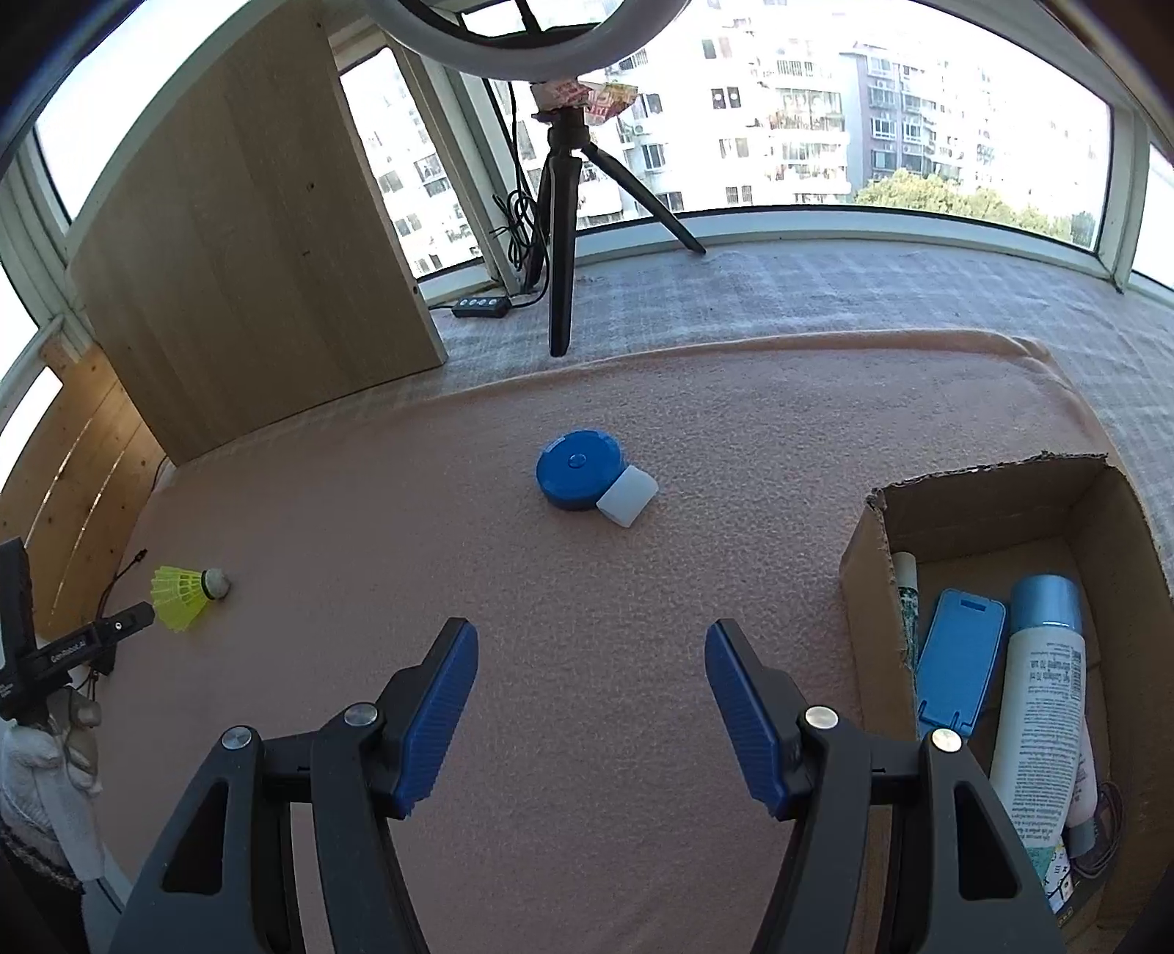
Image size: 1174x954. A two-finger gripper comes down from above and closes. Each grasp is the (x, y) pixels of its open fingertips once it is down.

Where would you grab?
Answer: [[556, 529], [636, 439]]

